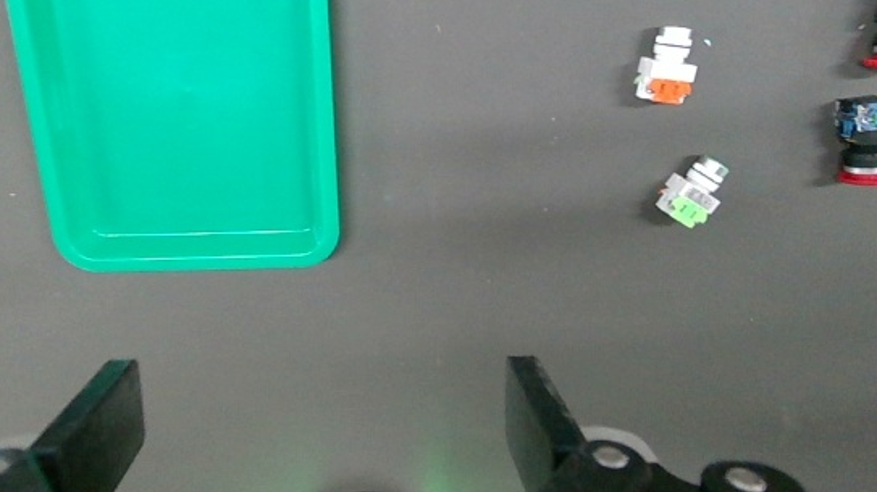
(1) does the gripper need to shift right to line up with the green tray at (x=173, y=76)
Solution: No.
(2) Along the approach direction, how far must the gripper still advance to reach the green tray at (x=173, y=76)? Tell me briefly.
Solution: About 400 millimeters.
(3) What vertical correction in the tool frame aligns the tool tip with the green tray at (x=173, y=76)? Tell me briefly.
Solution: 104 millimeters up in the tool frame.
